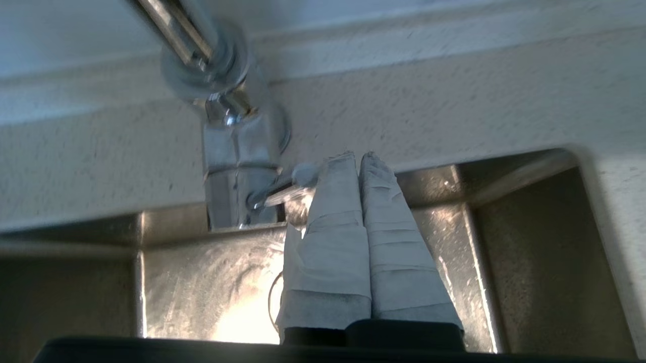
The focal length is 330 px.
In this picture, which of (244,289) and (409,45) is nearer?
(409,45)

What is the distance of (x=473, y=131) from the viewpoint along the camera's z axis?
27.0 cm

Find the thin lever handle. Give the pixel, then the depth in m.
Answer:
[280, 189], 0.189 m

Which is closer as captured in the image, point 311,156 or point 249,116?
point 249,116

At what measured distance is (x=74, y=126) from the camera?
28.1 cm

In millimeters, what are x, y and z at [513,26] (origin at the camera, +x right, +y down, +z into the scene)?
(155, -127, 264)

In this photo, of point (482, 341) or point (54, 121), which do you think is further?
point (482, 341)

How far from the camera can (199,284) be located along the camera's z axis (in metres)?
0.449

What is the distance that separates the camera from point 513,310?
1.243 ft

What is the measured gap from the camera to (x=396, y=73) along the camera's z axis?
0.285 meters

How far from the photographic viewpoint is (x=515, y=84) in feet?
0.907

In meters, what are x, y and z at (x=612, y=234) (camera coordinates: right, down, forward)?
(0.219, 0.039, 0.244)

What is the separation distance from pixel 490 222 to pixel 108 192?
0.414m

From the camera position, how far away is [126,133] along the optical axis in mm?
278

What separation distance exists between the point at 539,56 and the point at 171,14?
0.295m

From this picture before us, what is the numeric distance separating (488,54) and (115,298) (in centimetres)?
49.6

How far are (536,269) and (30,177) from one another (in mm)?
477

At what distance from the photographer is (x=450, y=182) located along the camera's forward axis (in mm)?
320
